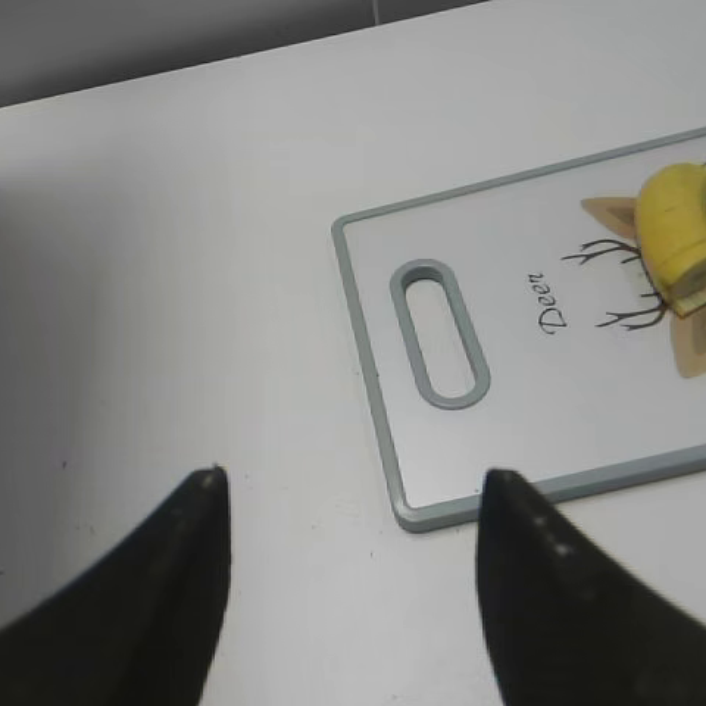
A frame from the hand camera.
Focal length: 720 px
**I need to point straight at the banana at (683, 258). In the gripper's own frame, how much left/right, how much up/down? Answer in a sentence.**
It's 6.9 inches to the right and 1.0 inches down in the gripper's frame.

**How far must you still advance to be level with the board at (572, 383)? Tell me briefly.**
The board at (572, 383): 9.5 inches.

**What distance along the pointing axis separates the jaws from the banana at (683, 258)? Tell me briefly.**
10.6 inches.

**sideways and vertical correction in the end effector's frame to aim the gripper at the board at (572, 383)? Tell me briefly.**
Shift 4.6 inches to the right and 3.3 inches down.

